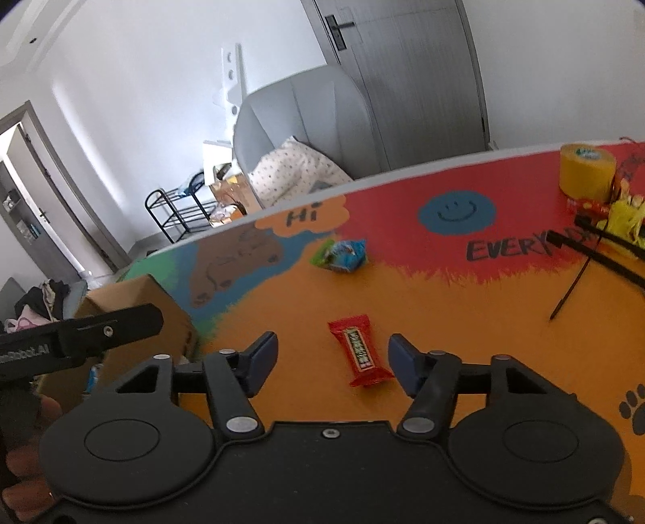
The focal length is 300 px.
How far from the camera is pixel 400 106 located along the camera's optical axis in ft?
5.361

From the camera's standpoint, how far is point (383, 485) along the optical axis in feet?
0.132

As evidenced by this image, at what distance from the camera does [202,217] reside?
2.170 metres

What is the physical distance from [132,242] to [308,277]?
3.035 metres

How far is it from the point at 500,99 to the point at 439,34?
52.4 centimetres

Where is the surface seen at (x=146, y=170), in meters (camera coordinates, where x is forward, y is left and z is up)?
(2.061, 1.520, 0.788)

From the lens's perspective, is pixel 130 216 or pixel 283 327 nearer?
pixel 283 327

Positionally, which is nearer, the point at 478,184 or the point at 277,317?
the point at 277,317

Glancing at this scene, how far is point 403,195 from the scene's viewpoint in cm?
39.8

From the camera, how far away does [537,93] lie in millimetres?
852

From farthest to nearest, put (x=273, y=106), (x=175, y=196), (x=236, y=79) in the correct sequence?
(x=175, y=196) > (x=236, y=79) > (x=273, y=106)

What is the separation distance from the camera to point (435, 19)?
1211mm

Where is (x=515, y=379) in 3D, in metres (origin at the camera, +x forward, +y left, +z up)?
(0.075, -0.056, -0.034)

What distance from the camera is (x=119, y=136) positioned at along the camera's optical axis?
1.842 m

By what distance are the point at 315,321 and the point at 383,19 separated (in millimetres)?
1770

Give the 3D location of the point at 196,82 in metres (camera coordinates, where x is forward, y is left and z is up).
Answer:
(1.568, 0.887, 1.212)

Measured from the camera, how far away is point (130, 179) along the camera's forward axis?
2126 millimetres

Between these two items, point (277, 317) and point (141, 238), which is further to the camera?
point (141, 238)

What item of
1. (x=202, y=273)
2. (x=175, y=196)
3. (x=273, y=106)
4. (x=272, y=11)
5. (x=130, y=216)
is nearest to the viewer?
(x=202, y=273)

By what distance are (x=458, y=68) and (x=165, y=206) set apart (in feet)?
8.094

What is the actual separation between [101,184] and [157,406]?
3125 millimetres

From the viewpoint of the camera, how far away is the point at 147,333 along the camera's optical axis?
0.466 feet

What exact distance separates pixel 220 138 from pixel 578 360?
7.041 ft
